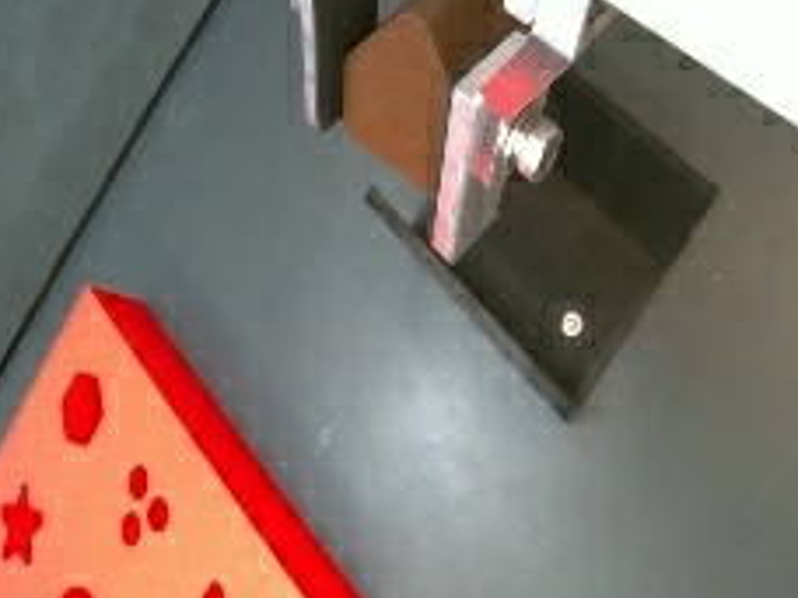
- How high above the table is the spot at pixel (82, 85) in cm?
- Around 4 cm.
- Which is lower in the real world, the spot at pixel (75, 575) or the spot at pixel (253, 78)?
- The spot at pixel (253, 78).
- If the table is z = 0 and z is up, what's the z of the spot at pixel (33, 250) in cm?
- Around 2 cm.
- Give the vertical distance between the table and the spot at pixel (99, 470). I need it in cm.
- Around 5 cm.
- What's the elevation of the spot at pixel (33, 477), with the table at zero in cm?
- Around 5 cm.
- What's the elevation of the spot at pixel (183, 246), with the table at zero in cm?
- Around 0 cm.
